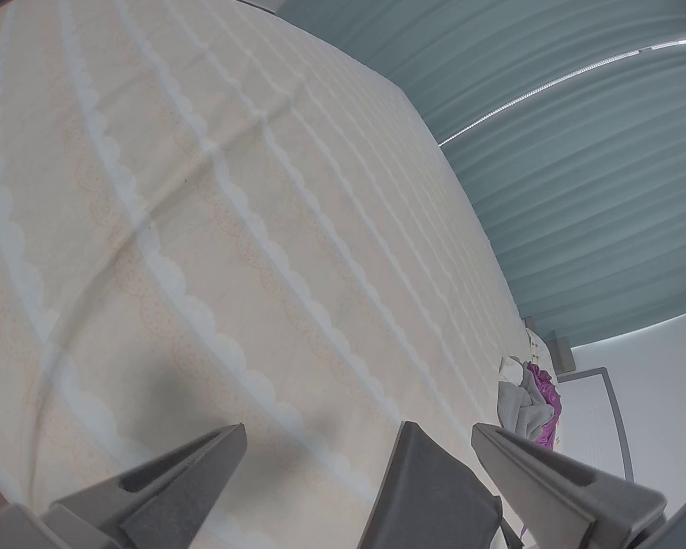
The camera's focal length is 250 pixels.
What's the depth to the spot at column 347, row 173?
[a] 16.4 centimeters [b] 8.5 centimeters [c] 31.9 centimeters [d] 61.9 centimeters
c
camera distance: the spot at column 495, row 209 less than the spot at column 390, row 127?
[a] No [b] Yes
a
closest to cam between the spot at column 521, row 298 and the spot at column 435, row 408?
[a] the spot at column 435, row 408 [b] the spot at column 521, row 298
a
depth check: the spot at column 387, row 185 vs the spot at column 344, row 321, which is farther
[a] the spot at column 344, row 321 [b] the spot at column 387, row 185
b
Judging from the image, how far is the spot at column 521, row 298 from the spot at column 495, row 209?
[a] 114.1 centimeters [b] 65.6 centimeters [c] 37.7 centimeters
b
